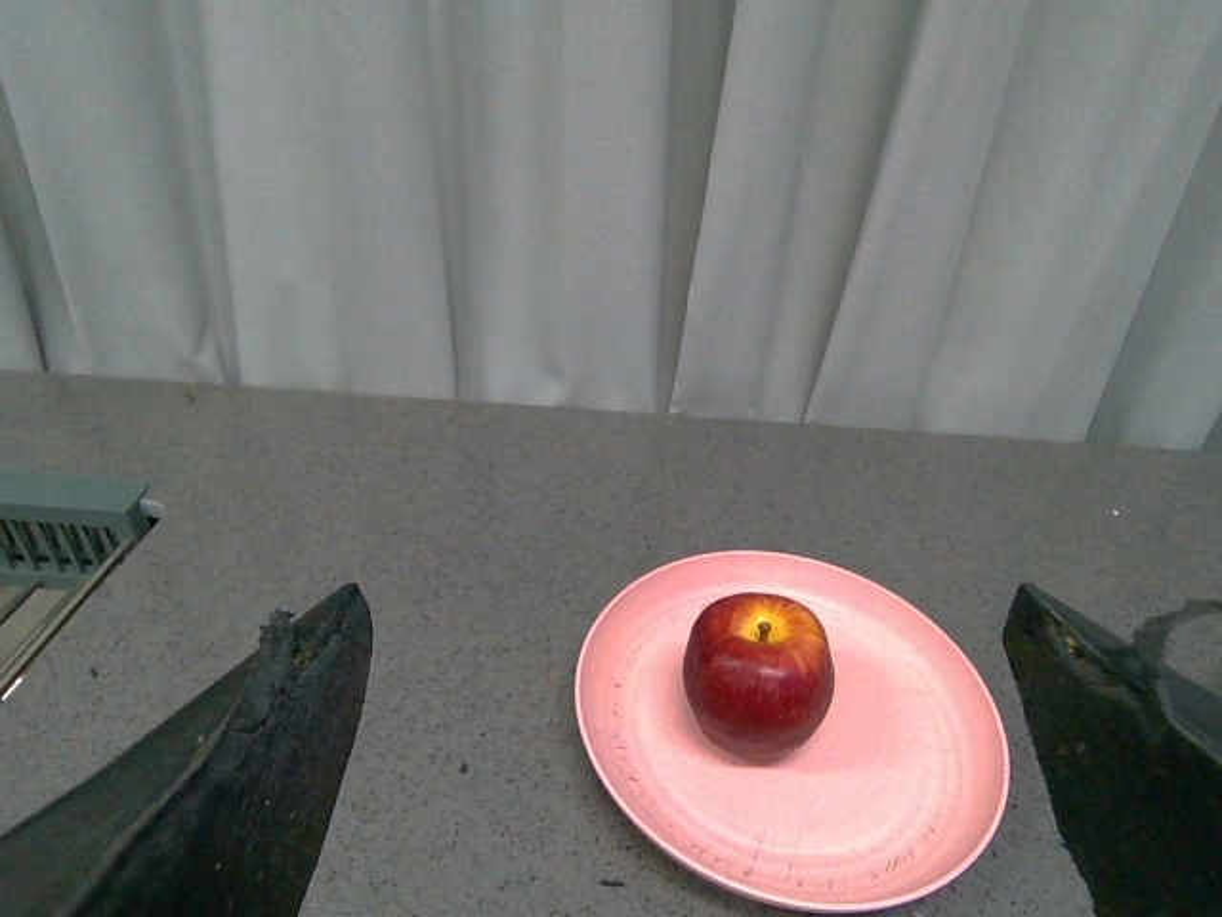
On screen, must the plate seen at (884, 807) move down or up to reach the apple? up
To be centred horizontally in the shot, must the plate seen at (884, 807) move to the right or to the left? left
Does the apple have a width below 0.1 m? Answer yes or no. yes
